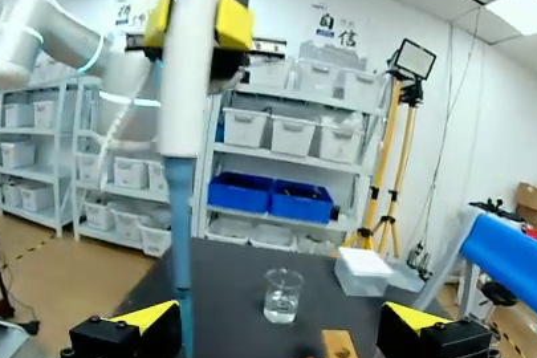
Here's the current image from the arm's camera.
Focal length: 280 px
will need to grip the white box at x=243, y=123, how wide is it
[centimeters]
25.0 centimeters

